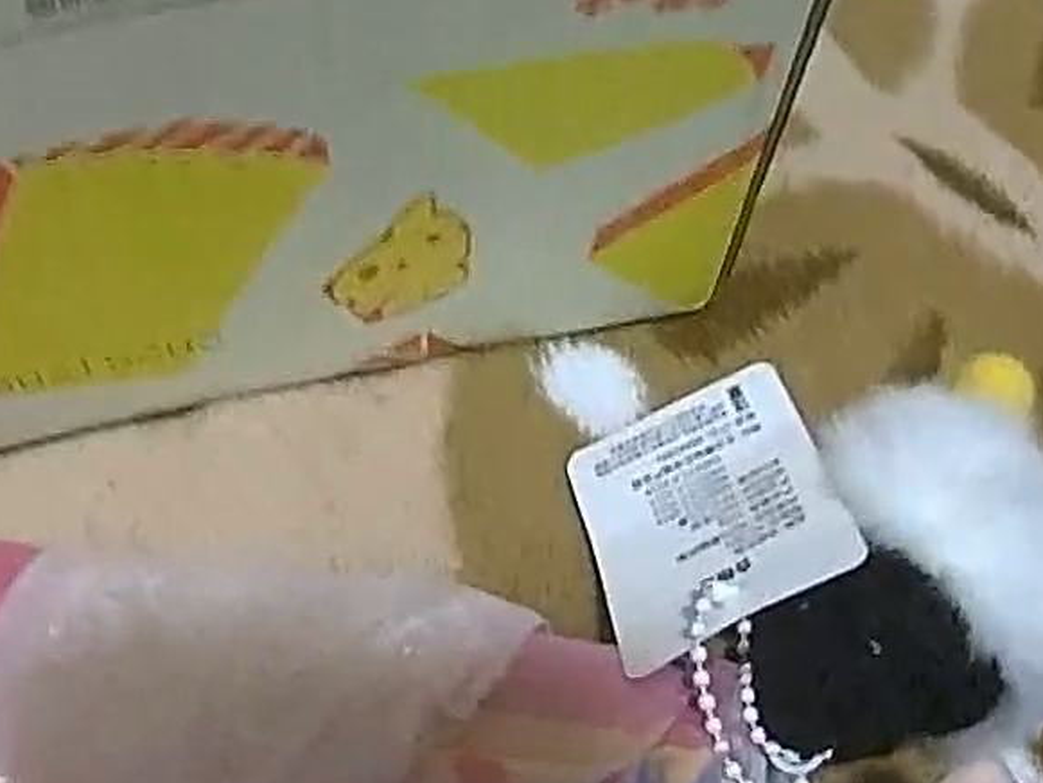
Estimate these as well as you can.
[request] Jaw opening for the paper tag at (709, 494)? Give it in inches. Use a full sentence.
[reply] The width across the paper tag at (709, 494) works out to 1.6 inches.
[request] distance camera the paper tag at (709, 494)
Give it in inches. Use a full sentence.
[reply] The paper tag at (709, 494) is at a depth of 7.0 inches.
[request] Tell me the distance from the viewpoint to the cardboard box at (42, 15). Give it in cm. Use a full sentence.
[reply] Relative to the camera, the cardboard box at (42, 15) sits at a depth of 11.4 centimeters.
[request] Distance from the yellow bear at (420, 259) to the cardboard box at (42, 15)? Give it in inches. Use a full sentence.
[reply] The distance from the cardboard box at (42, 15) to the yellow bear at (420, 259) is 3.1 inches.
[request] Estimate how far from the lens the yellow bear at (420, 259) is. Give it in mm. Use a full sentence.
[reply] The camera is separated from the yellow bear at (420, 259) by 178 millimeters.
